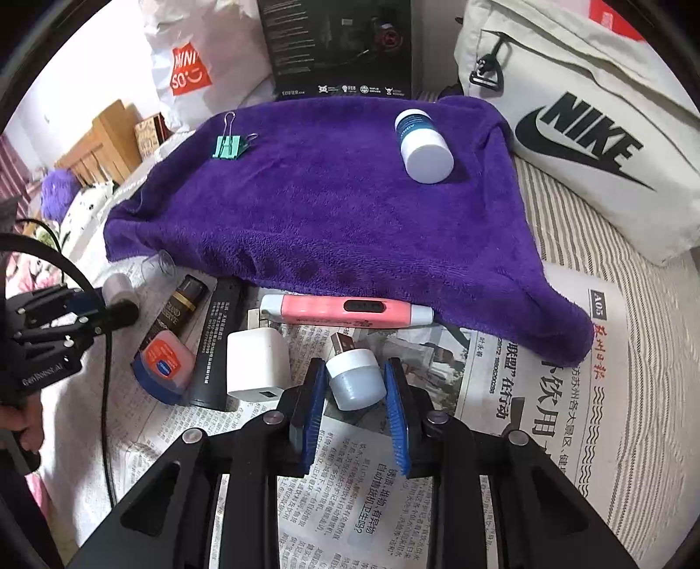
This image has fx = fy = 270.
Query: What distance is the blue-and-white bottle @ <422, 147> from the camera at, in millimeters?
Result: The z-distance from the camera to the blue-and-white bottle @ <422, 147> is 160 mm.
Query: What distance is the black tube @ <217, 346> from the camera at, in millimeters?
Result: The z-distance from the camera to the black tube @ <217, 346> is 129 mm.
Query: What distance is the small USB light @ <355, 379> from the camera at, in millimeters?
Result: The z-distance from the camera to the small USB light @ <355, 379> is 104 mm.
